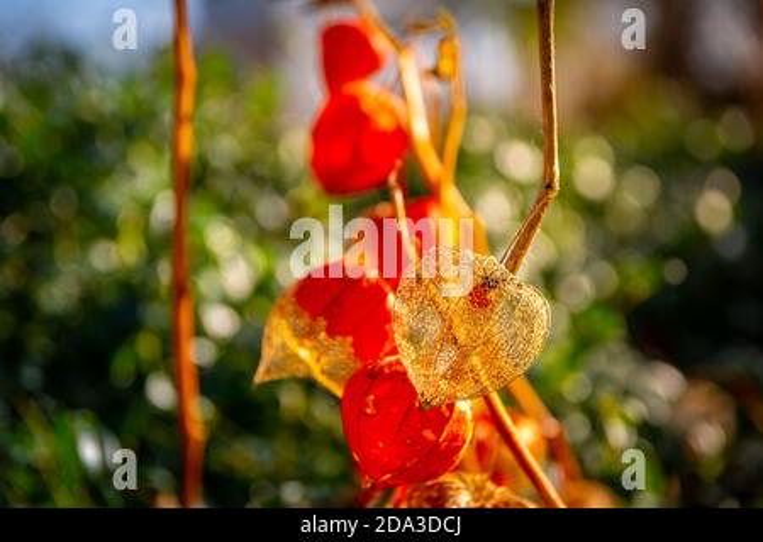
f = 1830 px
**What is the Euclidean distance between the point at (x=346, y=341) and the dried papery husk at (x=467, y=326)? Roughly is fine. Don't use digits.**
Sixty-four millimetres

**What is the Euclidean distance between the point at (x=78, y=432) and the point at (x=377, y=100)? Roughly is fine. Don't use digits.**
Two hundred six millimetres

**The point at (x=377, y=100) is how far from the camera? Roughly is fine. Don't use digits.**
Six hundred sixty-six millimetres

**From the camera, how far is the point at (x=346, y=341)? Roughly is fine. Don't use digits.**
Five hundred eighty-two millimetres

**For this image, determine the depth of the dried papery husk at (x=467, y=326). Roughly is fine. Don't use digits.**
Five hundred twenty-nine millimetres

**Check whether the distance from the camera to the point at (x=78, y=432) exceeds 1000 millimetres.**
No

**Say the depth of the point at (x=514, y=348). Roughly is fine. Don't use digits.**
Five hundred twenty-six millimetres

